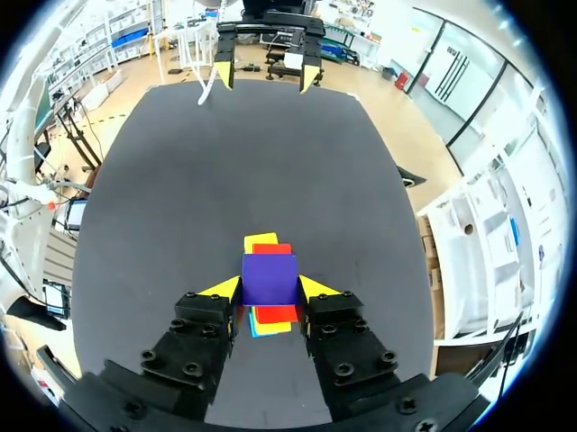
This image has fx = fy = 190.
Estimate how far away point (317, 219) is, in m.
0.294
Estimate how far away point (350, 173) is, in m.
0.350
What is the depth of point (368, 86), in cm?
242.8
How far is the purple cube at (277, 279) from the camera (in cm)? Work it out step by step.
Physical size ≈ 3.8 cm
Edge pixels: (242, 279), (297, 279)
Size in the image = 297 - 242 = 55 px
Depth = focal length × physical size / size in the image = 190 × 3.8 / 55 = 13.1 cm
